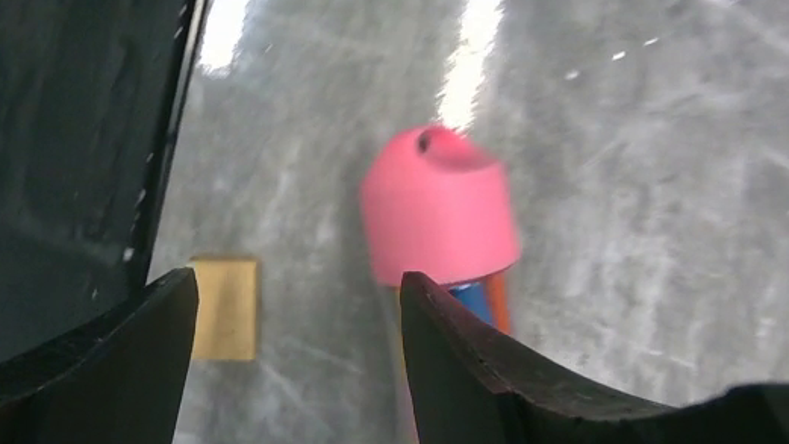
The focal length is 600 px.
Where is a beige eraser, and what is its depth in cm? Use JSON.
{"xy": [224, 303], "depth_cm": 18.8}
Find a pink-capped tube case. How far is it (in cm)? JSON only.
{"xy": [439, 205], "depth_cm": 15.4}
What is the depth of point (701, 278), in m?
0.198
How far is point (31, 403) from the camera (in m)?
0.070
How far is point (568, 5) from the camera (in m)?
0.186
